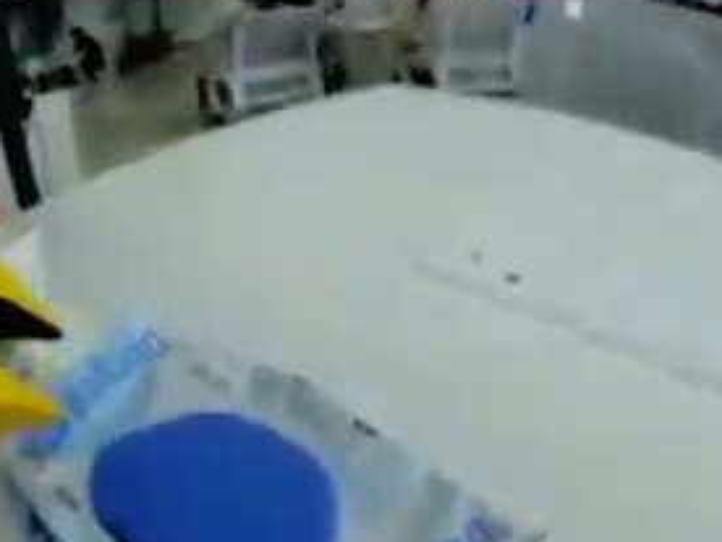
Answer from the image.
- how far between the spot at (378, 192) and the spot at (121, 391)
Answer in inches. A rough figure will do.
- Around 12 in
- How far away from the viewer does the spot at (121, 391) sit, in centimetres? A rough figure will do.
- Around 24 cm
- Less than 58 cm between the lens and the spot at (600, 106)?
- No
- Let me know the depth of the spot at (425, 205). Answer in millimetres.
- Around 450 mm
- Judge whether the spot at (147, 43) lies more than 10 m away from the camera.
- No
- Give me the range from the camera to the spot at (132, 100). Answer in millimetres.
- Around 4381 mm
